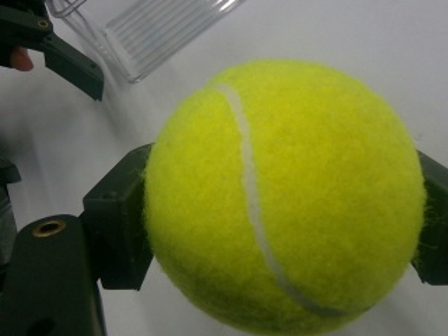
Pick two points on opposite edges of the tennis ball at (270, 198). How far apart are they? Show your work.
Actual span ~ 6.4 cm
Opposite edges: (144, 198), (424, 198)
Apparent span = 424 - 144 = 280 px
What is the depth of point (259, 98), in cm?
6.2
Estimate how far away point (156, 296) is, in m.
0.175
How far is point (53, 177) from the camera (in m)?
0.245
